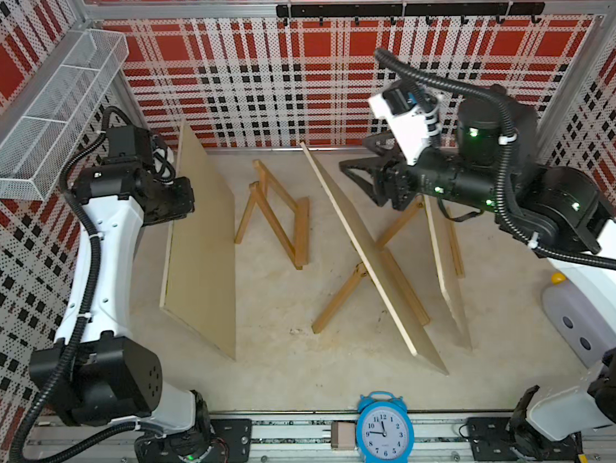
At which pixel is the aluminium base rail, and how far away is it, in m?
(257, 456), 0.740 m
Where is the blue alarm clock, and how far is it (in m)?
(385, 421), 0.750 m
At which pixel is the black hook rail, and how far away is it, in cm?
(503, 10), 90.3 cm
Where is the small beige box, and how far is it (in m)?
(342, 433), 0.740 m
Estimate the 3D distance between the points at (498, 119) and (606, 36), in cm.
80.9
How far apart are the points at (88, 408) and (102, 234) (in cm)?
18.8
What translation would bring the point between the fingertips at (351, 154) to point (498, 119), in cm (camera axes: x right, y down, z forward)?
12.5, -1.7, -18.3
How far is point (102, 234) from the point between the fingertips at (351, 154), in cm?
32.5
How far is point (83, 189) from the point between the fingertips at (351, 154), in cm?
34.9
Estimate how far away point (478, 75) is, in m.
1.09
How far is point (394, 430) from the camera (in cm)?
74.1
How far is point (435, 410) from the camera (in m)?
0.79
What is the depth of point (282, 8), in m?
0.89
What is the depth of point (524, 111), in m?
0.37
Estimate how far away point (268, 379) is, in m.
0.83
